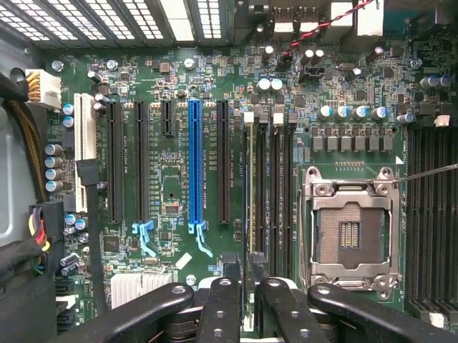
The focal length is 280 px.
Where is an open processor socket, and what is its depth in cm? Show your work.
Pixel: (350, 231)
Edges: (300, 232), (399, 233)
Size in the image = sqrt((399 - 300)**2 + (233 - 232)**2) = 99 px
True size ~ 7.7 cm
Distance = focal length * true size / size in the image = 280 * 7.7 / 99 = 21.8 cm
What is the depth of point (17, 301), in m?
0.165
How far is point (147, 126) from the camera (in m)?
0.214
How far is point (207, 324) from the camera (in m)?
0.079
